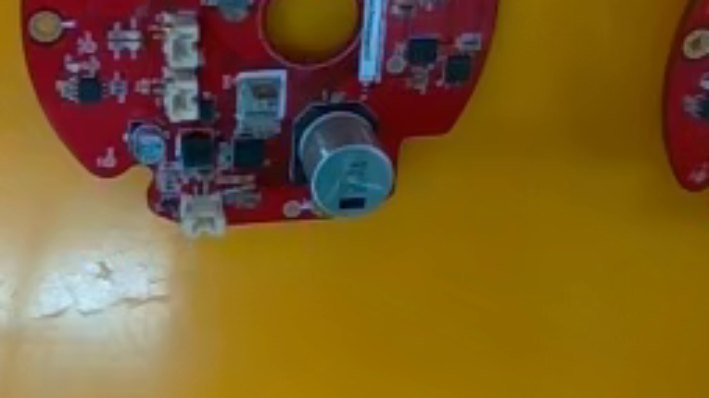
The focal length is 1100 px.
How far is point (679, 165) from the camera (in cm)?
21.7
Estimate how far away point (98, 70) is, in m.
0.208
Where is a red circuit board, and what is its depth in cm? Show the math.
Pixel: (101, 68)
Edge pixels: (24, 19), (491, 37)
Size in pixels = sqrt((491 - 24)^2 + (37 - 19)^2) = 467 px
Real size: about 9.1 cm
Distance = focal length * real size / size in pixels = 1100 * 9.1 / 467 = 21.4 cm
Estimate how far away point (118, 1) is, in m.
0.202
